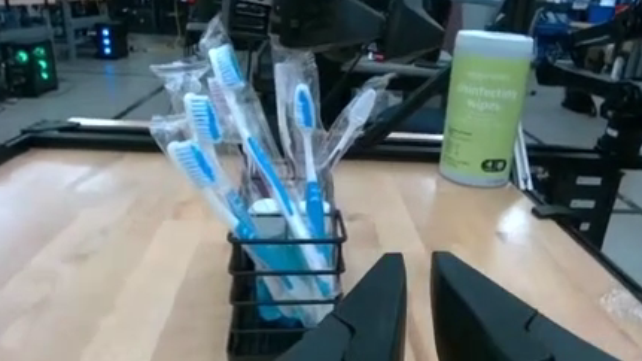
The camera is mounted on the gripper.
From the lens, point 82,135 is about 77.2 cm away.
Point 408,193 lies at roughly 65.0 cm from the camera.
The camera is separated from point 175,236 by 51.3 cm.
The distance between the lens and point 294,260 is 32.9 cm.
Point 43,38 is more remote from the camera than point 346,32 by 453.8 cm.
